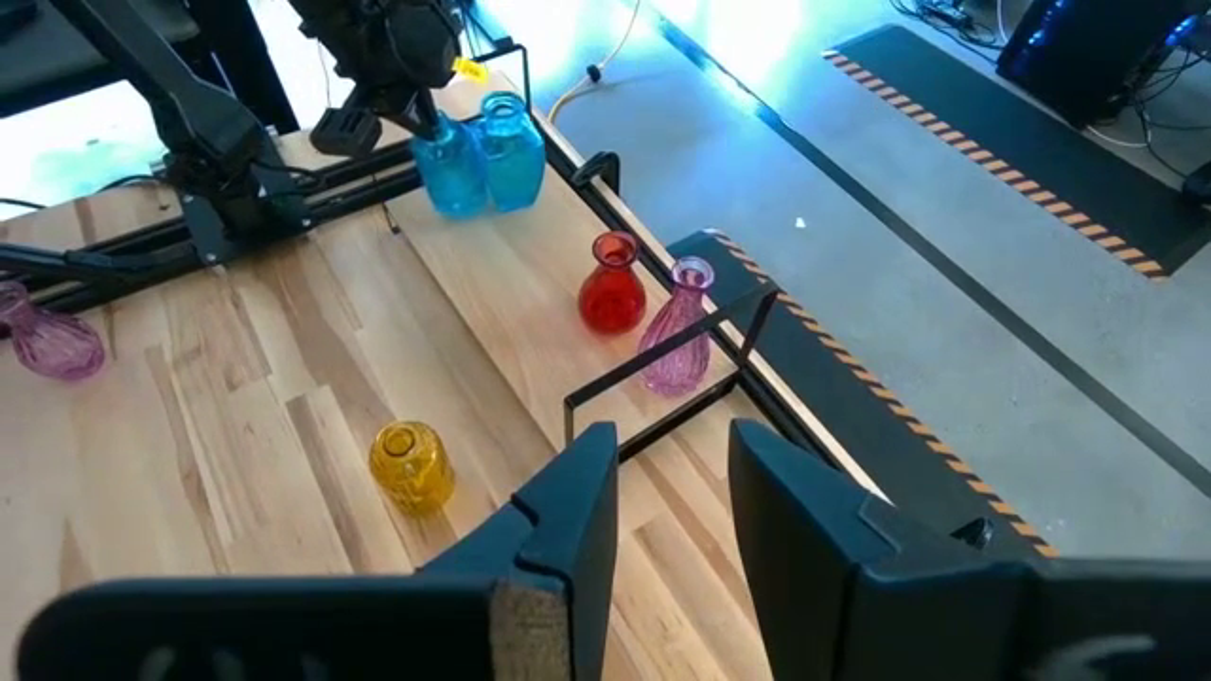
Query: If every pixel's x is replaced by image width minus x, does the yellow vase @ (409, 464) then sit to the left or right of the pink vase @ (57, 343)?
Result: left
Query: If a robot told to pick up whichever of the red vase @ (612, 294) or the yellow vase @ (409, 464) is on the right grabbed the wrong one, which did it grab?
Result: the yellow vase
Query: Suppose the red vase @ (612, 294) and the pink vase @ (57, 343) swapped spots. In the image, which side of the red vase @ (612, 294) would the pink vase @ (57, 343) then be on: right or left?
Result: right
